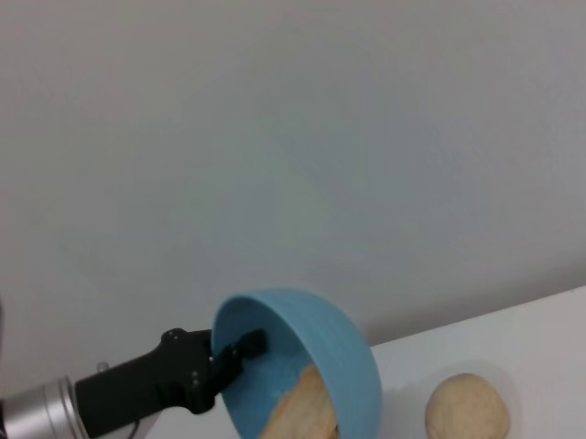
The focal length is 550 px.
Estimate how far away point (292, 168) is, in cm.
53.9
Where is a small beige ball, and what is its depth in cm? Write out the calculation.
Position in the image: (466, 412)
Opposite edges: (426, 406), (506, 406)
Span in pixels = 506 − 426 = 80 px
True span ≈ 5.5 cm
Depth = focal length × true span / span in pixels = 550 × 5.5 / 80 = 37.8 cm
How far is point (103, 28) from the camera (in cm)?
52.4
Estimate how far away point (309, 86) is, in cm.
48.1
